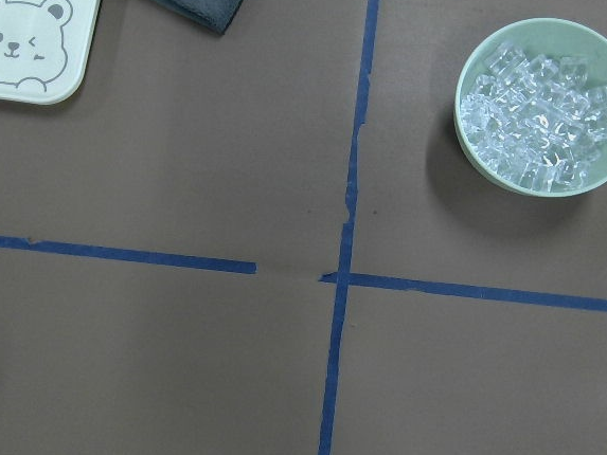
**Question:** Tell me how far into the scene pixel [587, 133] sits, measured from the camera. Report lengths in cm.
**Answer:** 37.4 cm

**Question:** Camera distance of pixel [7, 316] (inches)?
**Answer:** 16.1 in

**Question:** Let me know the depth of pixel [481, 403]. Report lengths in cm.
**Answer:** 38.3 cm

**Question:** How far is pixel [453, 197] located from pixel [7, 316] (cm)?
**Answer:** 38.4 cm

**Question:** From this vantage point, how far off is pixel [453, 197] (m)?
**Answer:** 0.406 m

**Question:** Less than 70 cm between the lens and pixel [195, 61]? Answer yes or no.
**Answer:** yes

